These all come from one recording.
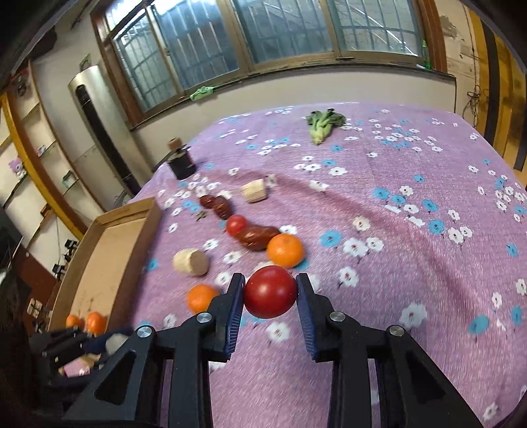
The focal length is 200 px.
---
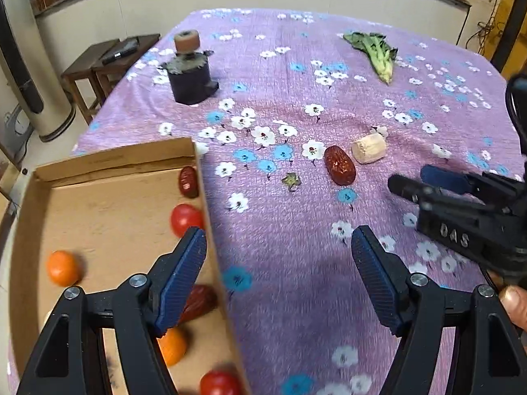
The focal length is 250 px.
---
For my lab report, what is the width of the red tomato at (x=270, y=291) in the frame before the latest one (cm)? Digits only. 3.1
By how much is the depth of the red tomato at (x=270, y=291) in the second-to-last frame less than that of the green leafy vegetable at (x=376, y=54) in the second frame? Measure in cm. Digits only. 30.0
